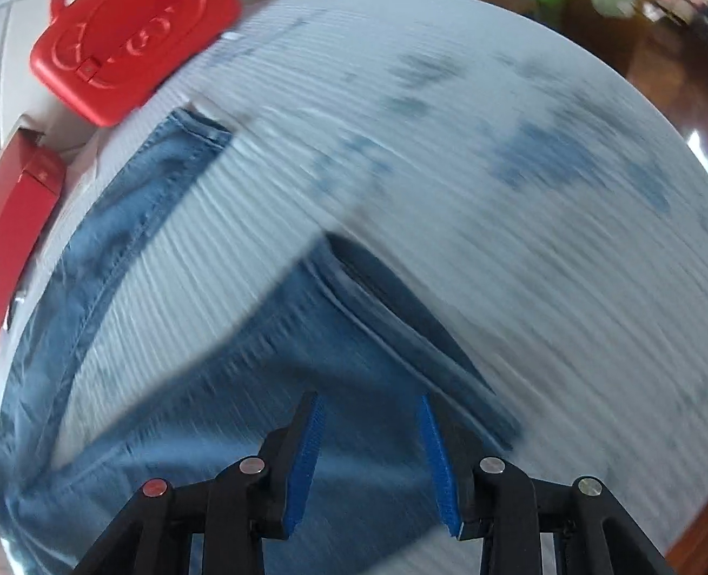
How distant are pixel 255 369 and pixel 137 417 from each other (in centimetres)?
11.8

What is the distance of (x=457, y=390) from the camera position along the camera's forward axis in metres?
0.144

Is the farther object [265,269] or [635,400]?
[265,269]

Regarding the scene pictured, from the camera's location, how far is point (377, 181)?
0.196 m

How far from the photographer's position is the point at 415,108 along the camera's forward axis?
8.25 inches

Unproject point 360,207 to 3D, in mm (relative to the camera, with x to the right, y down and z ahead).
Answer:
(3, -47, 193)

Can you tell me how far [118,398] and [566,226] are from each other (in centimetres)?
33.4

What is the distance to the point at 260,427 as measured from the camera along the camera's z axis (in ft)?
0.546

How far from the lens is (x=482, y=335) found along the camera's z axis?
0.150 metres

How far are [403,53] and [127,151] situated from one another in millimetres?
357

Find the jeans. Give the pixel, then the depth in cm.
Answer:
[250, 389], 17.6 cm

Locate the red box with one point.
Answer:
[6, 249]

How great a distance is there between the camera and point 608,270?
0.138m

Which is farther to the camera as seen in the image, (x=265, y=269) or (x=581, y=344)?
(x=265, y=269)

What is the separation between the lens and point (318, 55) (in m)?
0.275

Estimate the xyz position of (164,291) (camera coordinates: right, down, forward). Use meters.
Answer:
(-0.143, 0.001, 0.223)

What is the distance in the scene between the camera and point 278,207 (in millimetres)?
213

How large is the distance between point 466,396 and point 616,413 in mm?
80
